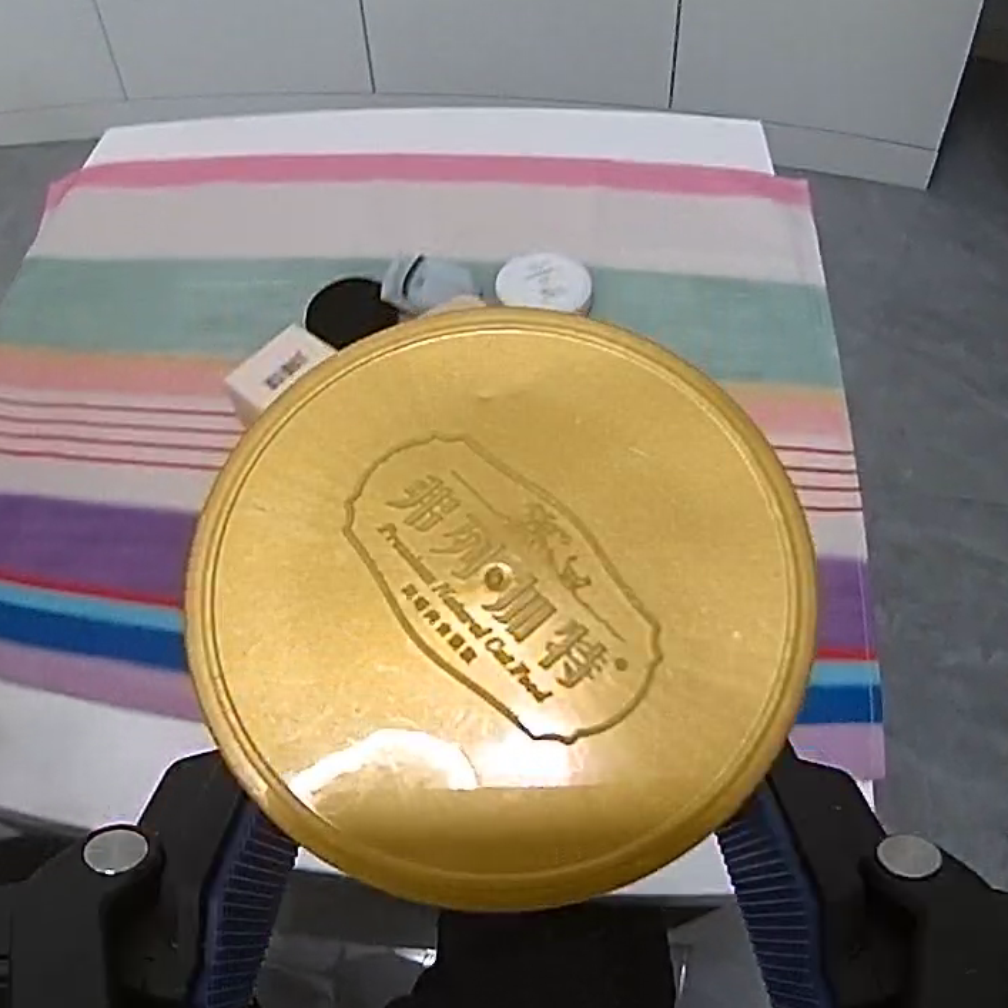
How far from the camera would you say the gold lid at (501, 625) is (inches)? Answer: about 3.0 in
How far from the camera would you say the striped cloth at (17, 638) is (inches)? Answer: about 15.9 in
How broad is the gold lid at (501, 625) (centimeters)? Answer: about 5.8 cm
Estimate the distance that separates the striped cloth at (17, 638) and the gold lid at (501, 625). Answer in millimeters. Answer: about 422 mm
